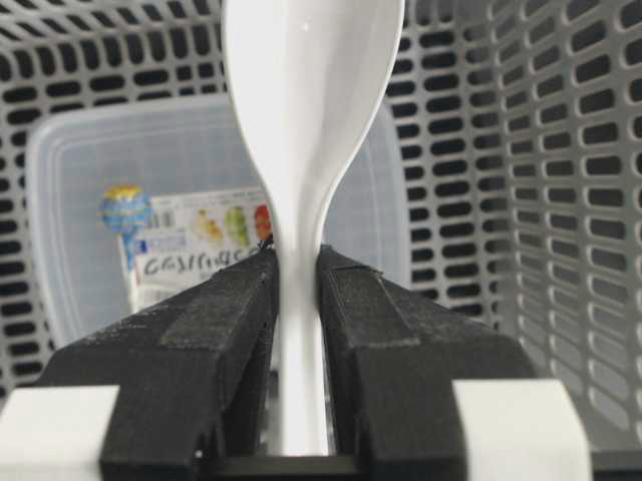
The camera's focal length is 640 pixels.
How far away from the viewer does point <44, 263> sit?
~35.0 centimetres
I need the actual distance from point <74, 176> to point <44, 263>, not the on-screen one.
~5.0 centimetres
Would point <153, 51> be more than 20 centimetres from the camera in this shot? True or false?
True
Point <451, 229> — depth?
~43.2 centimetres
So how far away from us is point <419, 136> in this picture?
~41.9 centimetres
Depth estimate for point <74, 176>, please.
~35.4 centimetres
